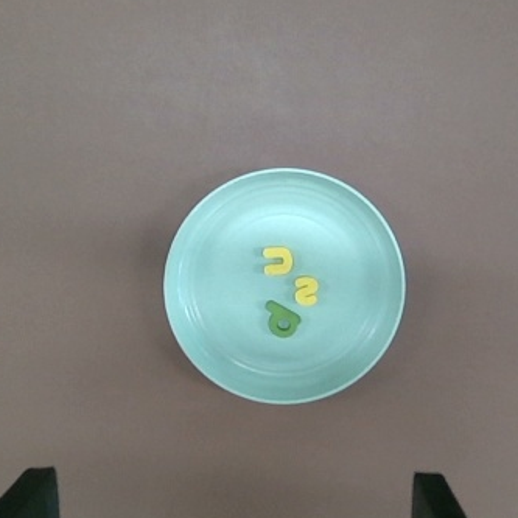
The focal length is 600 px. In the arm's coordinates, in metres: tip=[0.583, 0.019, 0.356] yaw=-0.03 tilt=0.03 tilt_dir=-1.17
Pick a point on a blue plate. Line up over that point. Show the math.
Blue plate: at (285, 277)
Going straight down, the gripper lands at: (258, 278)
Offset right in the picture ≈ 0.024 m
Offset up in the picture ≈ 0.001 m
Picture right, in the arm's axes = (cos(yaw), sin(yaw)) = (cos(-0.03), sin(-0.03)) = (1.000, -0.030)
Picture up, in the arm's axes = (-sin(yaw), cos(yaw)) = (0.030, 1.000)
Move = offset right × picture right + offset up × picture up = 0.024 × (1.000, -0.030) + 0.001 × (0.030, 1.000) = (0.024, 0.000) m
Target = tip + move = (0.583, 0.019) + (0.024, 0.000) = (0.607, 0.019) m
Distance to move = √(0.024² + 0.000²) = 0.024 m
Lined up before moving (within 0.02 m)? 0.024 ≥ 0.02, so no
